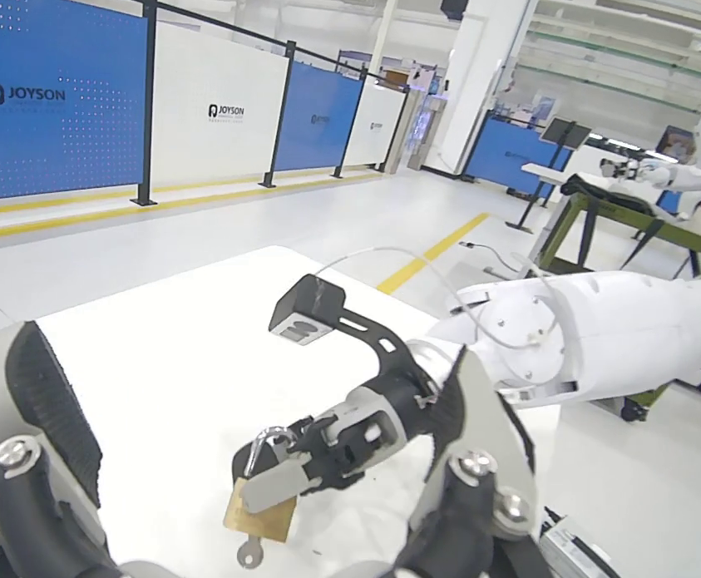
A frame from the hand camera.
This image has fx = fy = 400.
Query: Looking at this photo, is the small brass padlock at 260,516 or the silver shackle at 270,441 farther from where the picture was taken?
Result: The silver shackle
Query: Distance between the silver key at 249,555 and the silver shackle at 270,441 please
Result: About 0.09 m
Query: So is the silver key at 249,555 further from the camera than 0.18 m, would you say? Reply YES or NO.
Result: YES
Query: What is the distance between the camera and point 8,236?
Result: About 1.78 m
